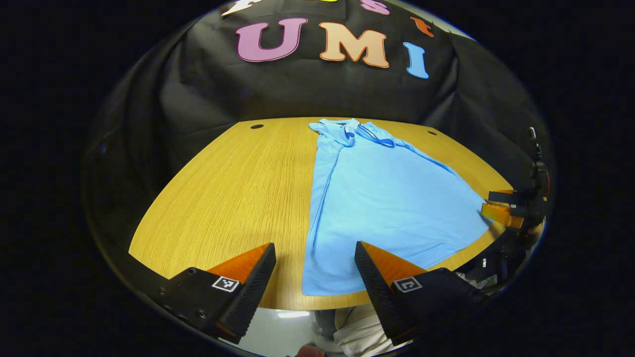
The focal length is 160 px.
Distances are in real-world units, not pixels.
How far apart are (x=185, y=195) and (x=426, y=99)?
110.8 cm

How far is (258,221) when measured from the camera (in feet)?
0.704

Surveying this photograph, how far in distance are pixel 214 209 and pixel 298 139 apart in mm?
322

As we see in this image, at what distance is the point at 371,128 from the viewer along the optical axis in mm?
506

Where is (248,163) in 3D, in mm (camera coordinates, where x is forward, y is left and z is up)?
(342, 156, 48)

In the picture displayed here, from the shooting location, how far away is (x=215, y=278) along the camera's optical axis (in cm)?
6.4

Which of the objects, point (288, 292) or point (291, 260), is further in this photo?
point (291, 260)

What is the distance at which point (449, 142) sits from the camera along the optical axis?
53.2 centimetres

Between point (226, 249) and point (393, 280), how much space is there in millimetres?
197

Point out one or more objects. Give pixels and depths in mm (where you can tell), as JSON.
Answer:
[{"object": "light blue polo shirt", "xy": [382, 198], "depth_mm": 251}, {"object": "wooden table", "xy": [233, 193], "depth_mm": 261}, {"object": "person", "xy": [359, 332]}]

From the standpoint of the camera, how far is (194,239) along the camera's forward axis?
6.79 inches

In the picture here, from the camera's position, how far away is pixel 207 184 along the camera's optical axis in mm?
279

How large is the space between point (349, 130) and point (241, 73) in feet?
1.854

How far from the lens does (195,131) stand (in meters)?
0.575

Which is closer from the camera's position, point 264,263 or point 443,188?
point 264,263

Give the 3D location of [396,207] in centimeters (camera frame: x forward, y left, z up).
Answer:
(23.3, -13.1, -4.7)

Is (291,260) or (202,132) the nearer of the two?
(291,260)

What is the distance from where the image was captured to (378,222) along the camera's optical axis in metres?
0.210
